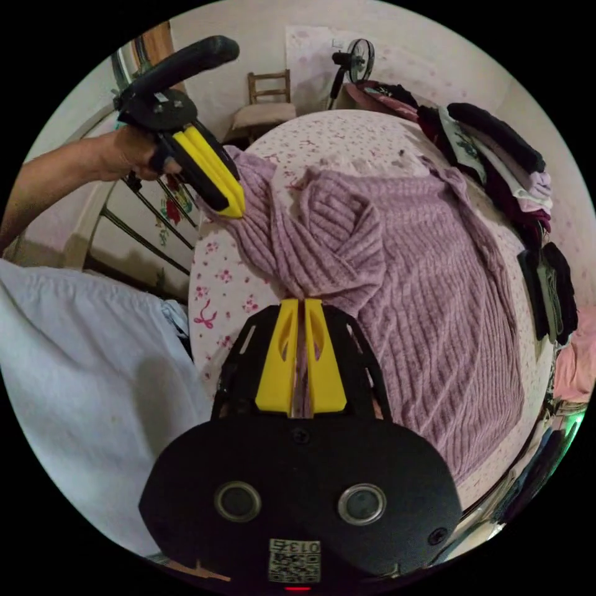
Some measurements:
Could you estimate how far pixel [197, 357] is from the camera in metres? 0.137
Could you work out the distance between pixel [392, 374] and pixel [247, 365] in metres? 0.126
What's the camera's distance to pixel [161, 208] in metres? 0.463
